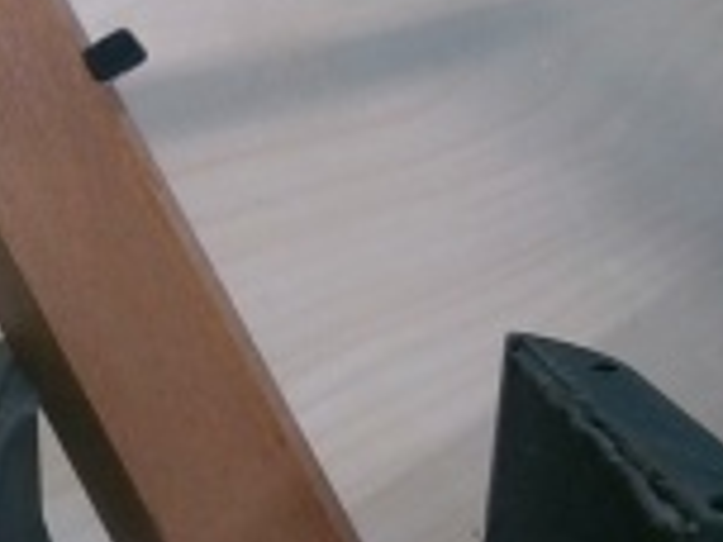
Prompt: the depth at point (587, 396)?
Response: 0.091 meters

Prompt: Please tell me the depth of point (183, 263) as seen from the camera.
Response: 0.099 meters

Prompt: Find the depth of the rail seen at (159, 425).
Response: 0.089 meters

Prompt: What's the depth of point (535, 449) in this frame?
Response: 0.095 meters

